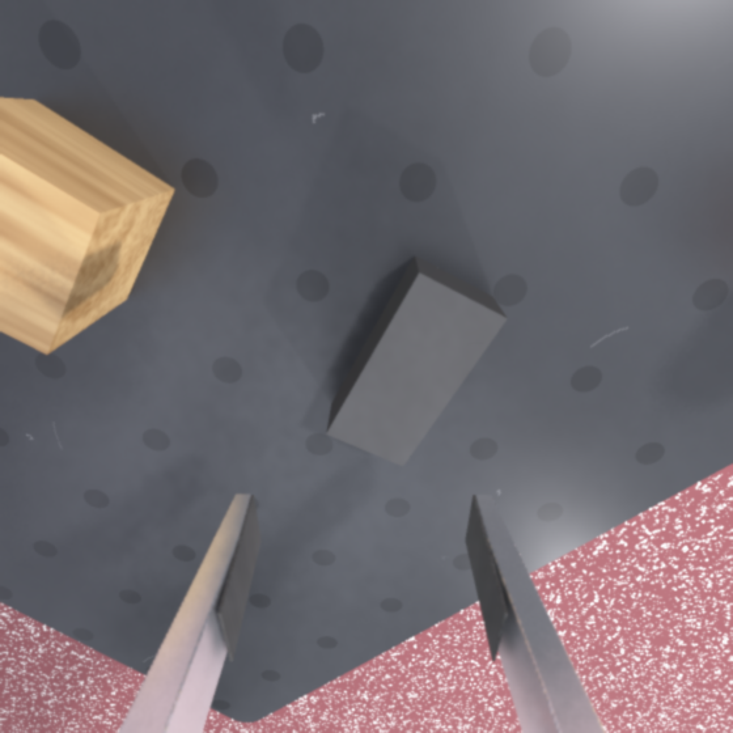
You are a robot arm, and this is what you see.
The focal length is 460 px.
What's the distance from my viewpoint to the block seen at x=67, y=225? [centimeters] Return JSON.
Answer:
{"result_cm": 10.9}
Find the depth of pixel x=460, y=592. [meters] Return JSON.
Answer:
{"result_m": 0.235}
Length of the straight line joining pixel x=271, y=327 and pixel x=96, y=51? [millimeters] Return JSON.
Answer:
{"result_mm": 94}
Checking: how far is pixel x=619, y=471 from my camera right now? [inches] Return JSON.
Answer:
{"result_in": 7.7}
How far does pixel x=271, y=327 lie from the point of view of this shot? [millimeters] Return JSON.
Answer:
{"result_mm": 169}
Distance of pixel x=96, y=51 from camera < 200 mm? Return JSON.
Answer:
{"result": true}
